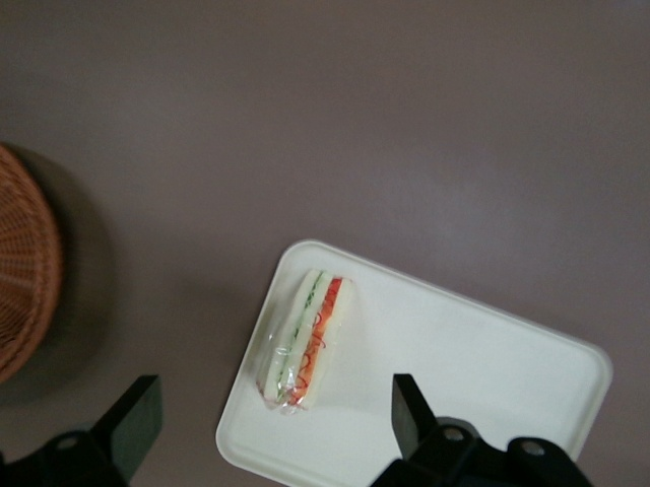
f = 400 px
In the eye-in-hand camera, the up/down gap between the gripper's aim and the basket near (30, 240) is 18 millimeters up.
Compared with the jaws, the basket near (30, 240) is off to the left.
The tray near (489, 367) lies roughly 331 millimeters from the fingertips.
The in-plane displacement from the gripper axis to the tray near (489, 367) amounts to 188 millimeters right and 119 millimeters down.
